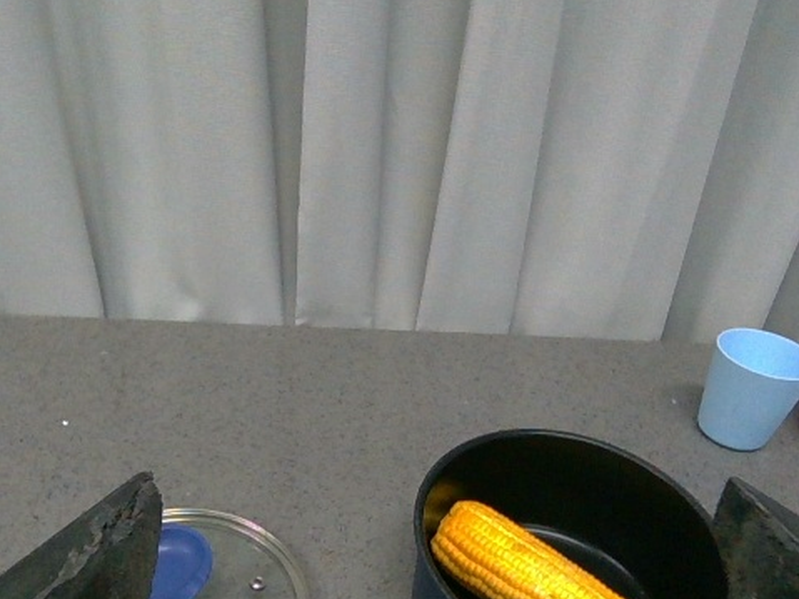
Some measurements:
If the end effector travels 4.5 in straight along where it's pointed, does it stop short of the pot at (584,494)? yes
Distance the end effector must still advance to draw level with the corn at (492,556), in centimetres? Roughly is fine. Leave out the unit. 19
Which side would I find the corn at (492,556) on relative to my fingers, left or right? right
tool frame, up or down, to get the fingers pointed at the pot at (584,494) down
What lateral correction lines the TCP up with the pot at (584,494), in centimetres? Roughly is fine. right by 13
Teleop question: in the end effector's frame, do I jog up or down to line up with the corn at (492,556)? down
